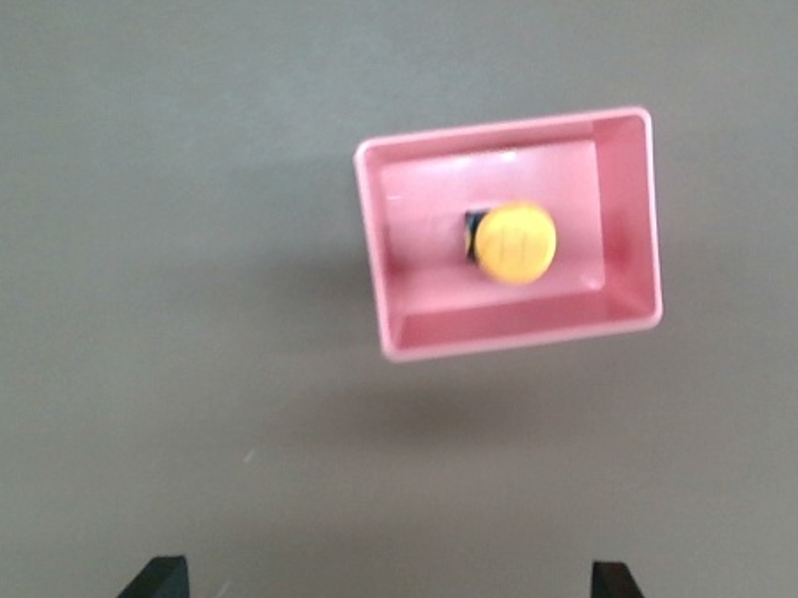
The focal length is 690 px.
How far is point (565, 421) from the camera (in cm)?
43.7
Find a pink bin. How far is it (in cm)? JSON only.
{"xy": [584, 167], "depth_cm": 40.5}
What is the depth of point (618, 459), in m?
0.445
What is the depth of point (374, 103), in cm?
39.2
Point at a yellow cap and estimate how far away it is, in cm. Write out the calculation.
Location: (514, 243)
Opposite edges: (473, 243), (556, 243)
Apparent size = 556 - 473 = 83 px
Physical size ≈ 4.0 cm
Depth = focal length × physical size / apparent size = 690 × 4.0 / 83 = 33.3 cm
